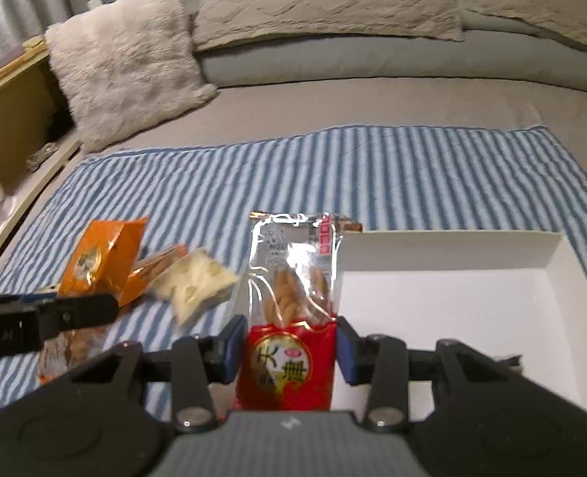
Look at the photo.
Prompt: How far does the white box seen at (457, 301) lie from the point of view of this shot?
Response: The camera is separated from the white box seen at (457, 301) by 27.9 centimeters.

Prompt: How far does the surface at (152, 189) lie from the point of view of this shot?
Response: The camera is separated from the surface at (152, 189) by 50.4 centimeters.

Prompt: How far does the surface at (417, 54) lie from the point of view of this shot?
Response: The camera is separated from the surface at (417, 54) by 67.3 centimeters.

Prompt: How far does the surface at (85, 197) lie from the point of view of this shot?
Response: The camera is separated from the surface at (85, 197) by 50.4 centimeters.

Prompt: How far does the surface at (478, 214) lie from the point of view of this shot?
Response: The camera is separated from the surface at (478, 214) by 34.5 centimeters.

